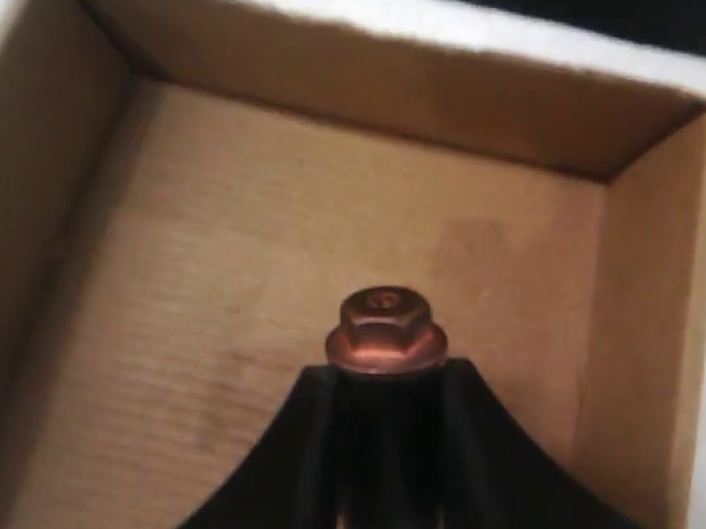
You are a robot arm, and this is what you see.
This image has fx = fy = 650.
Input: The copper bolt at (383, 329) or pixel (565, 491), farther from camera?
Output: The copper bolt at (383, 329)
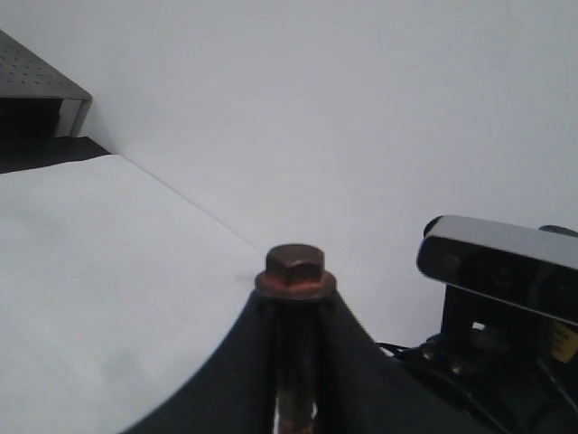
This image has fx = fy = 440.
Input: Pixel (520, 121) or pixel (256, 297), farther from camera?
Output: Pixel (520, 121)
